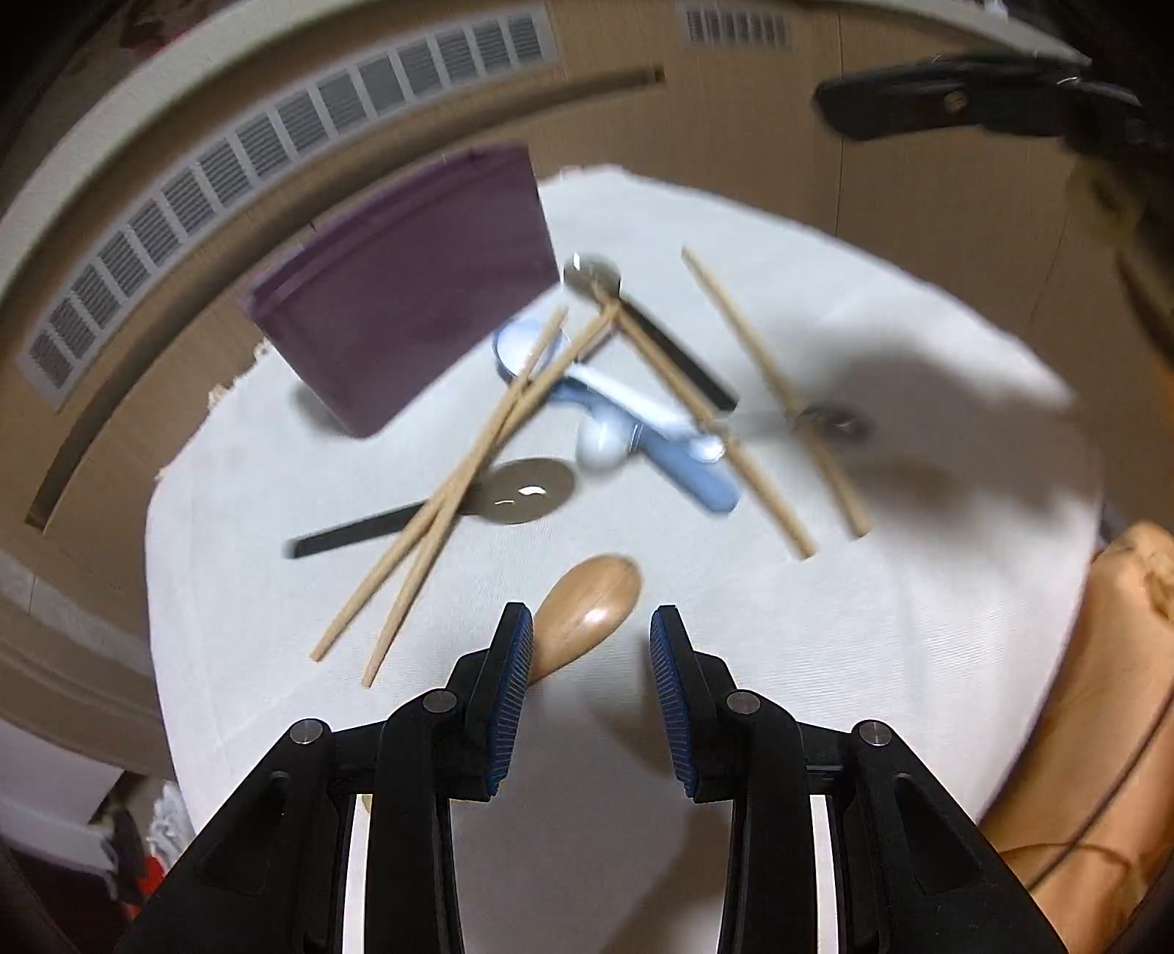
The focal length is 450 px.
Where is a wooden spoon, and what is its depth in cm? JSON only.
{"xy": [585, 607], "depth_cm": 15.8}
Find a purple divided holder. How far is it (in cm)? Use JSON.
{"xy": [381, 303], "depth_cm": 20.4}
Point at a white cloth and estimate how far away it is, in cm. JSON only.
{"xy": [931, 624], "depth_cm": 13.4}
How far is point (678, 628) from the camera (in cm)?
10.6
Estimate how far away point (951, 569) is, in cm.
14.3
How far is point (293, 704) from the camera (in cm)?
16.4
